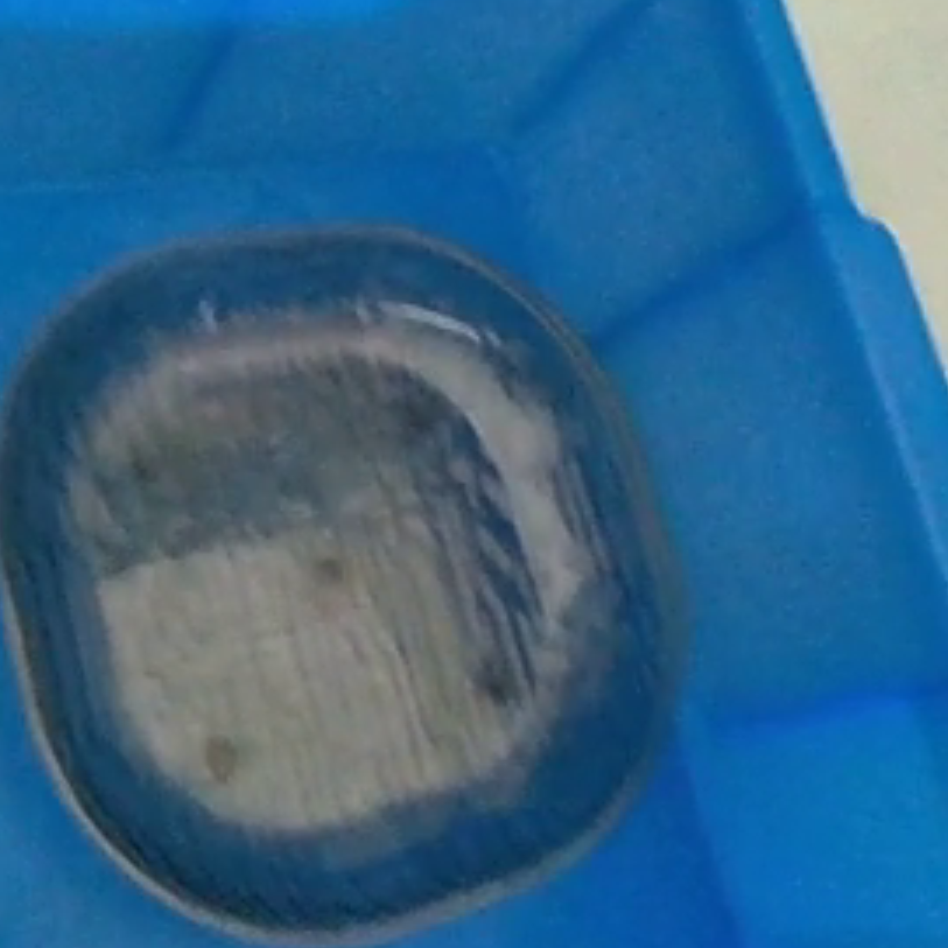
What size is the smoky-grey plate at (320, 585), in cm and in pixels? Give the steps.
Physical span ~ 13.9 cm
Edge pixels: (265, 244), (411, 917)
Span in the image = sqrt((411 - 265)**2 + (917 - 244)**2) = 689 px
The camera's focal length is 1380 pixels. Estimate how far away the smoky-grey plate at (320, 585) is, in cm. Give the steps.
Depth = focal length * physical span / span in the image = 1380 * 13.9 / 689 = 27.8 cm
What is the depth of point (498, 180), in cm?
34.6
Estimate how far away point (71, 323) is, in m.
0.267
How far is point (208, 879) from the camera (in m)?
0.251
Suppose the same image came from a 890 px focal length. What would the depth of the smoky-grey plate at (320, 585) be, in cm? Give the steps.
Depth = focal length * physical span / span in the image = 890 * 13.9 / 689 = 18.0 cm
